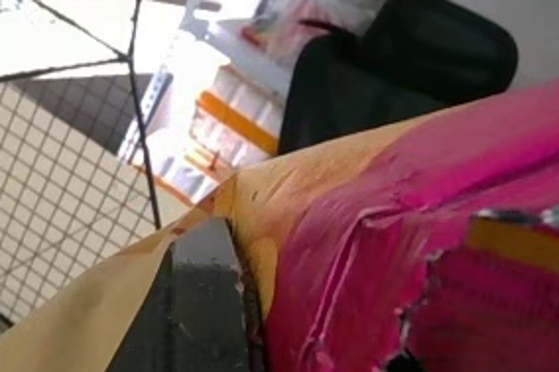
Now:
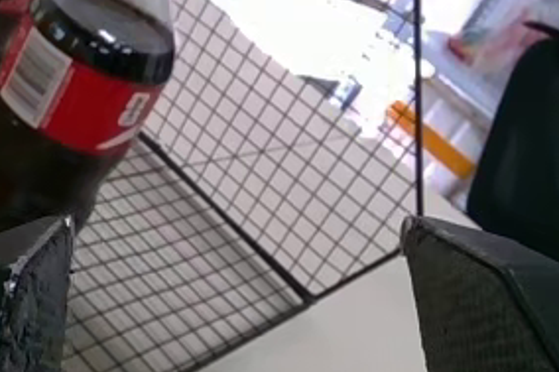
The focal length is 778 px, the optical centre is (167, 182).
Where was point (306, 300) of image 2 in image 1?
out of view
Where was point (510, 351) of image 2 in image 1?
on the gripper
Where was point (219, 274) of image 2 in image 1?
out of view
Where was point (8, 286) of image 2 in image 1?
on the gripper
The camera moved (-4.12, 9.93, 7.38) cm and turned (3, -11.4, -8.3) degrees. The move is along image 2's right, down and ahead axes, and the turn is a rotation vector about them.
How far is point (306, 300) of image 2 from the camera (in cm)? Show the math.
Same point in image 1: out of view, so can't triangulate
Depth ~ 41.2 cm
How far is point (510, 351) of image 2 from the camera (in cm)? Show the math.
Same point in image 1: it moves with the camera, so can't triangulate
Depth ~ 7.3 cm
